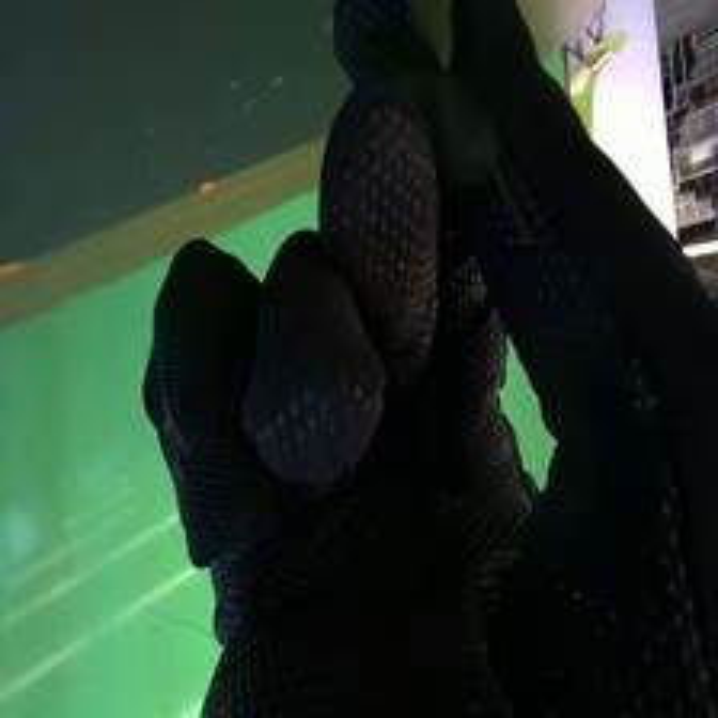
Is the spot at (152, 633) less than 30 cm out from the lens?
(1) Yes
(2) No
(2) No
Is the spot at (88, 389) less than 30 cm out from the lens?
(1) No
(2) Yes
(1) No
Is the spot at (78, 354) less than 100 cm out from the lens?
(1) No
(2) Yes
(2) Yes
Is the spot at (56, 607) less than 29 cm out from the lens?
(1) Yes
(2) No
(2) No
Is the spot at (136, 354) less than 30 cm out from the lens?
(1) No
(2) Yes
(1) No
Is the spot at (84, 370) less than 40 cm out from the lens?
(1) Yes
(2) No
(2) No
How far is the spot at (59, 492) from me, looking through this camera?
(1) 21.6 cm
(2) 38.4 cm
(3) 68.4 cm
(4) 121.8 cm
(3) 68.4 cm
